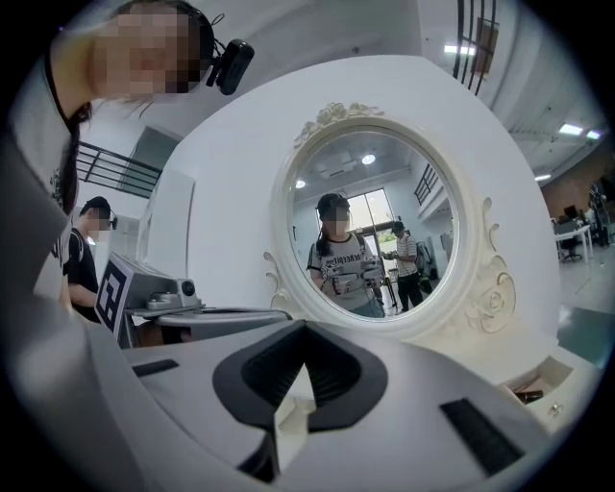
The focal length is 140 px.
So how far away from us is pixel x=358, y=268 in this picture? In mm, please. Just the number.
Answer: 355
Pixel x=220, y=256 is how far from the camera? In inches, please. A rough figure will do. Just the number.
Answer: 23
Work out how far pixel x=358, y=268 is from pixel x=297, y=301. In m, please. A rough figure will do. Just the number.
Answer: 0.18
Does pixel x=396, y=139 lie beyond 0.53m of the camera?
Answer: Nope.
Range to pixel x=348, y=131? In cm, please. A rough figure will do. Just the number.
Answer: 38
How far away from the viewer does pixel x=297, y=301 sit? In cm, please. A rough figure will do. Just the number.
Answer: 36
